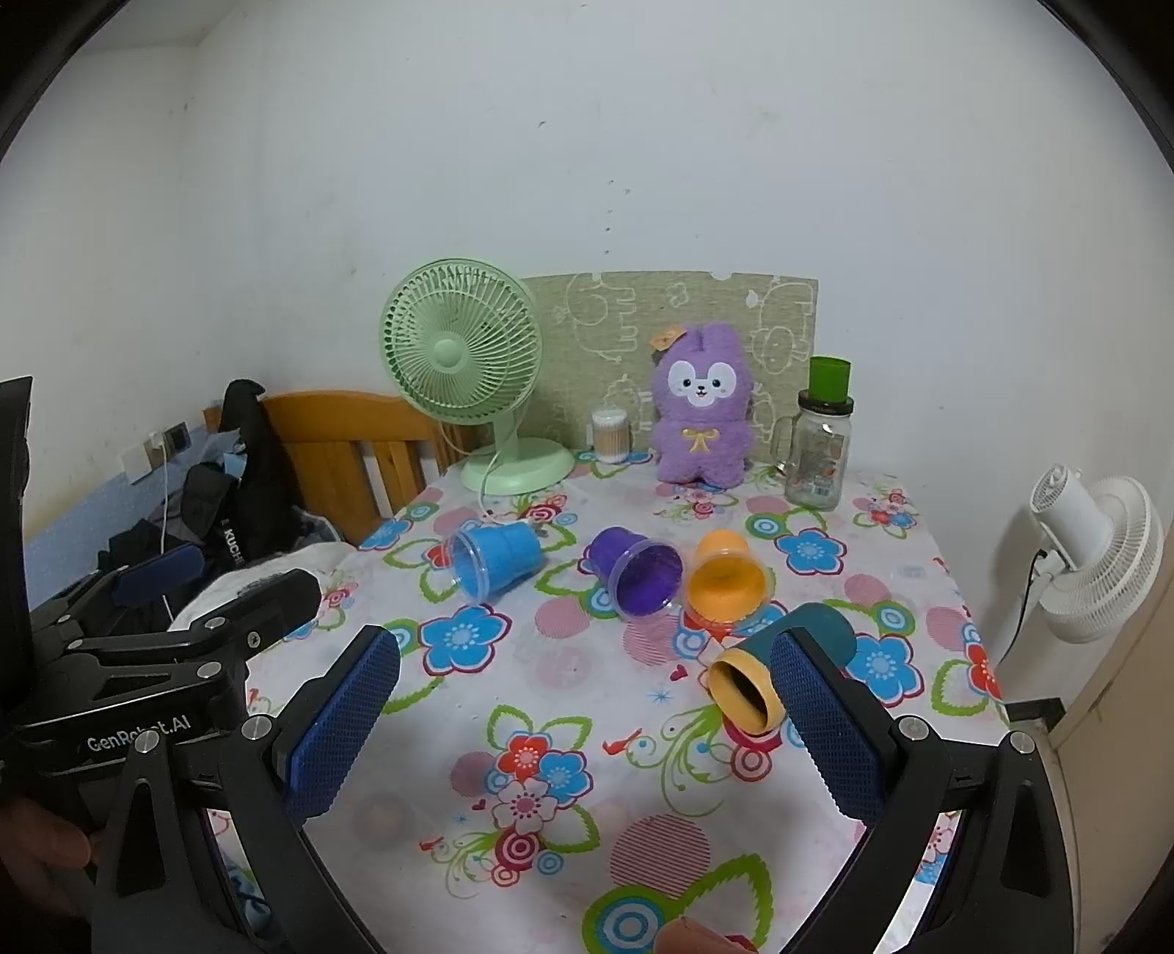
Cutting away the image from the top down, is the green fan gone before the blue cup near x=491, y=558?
yes
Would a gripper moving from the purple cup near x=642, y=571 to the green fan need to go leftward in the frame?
yes
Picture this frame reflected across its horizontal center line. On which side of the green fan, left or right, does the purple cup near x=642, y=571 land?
right
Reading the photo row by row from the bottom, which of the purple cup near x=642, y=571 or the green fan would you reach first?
the purple cup
